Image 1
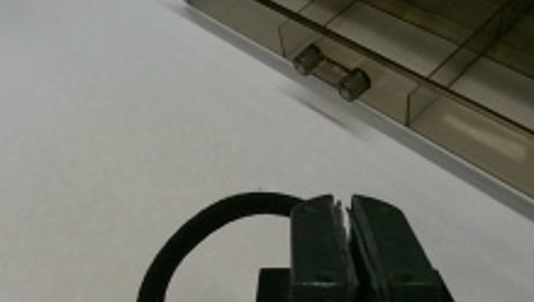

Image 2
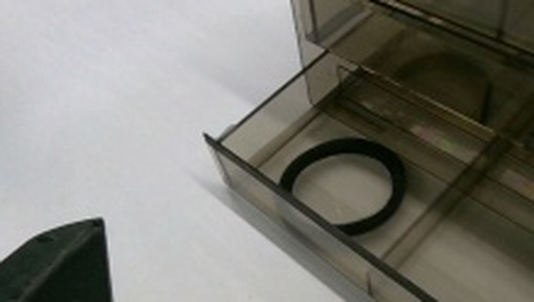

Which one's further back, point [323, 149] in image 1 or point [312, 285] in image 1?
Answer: Point [323, 149] in image 1.
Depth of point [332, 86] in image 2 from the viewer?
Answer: 230mm.
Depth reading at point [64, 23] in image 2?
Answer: 334mm.
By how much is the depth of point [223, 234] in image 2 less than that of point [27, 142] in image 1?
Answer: 47mm.
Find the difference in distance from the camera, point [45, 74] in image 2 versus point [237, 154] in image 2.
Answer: 94mm.
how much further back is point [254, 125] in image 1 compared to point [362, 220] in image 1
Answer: 143mm.
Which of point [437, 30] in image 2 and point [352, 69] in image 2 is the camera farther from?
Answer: Point [352, 69] in image 2.
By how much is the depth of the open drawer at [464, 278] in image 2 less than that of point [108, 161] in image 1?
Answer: 63mm.
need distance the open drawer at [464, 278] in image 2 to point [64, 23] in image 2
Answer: 274mm.
